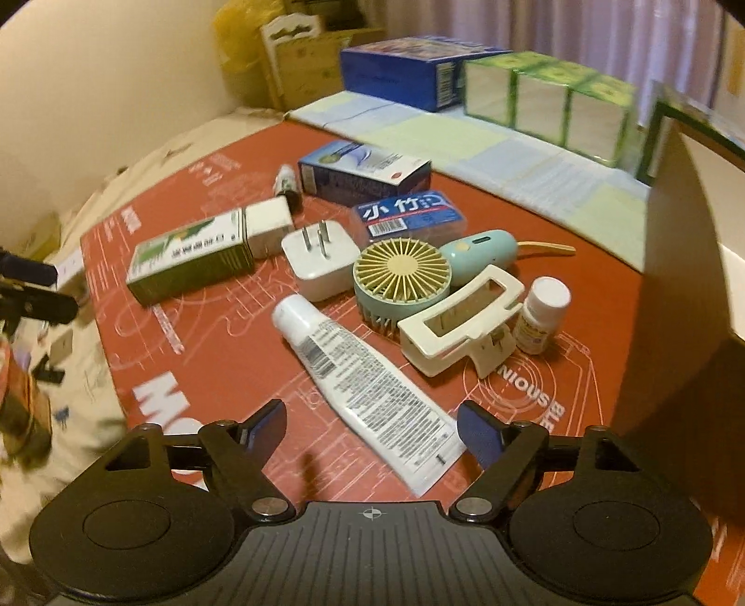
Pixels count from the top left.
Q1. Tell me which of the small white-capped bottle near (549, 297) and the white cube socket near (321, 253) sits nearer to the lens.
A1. small white-capped bottle

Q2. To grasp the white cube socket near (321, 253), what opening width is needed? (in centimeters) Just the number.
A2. 4.8

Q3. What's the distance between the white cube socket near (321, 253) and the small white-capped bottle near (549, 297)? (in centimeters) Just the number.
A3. 15.1

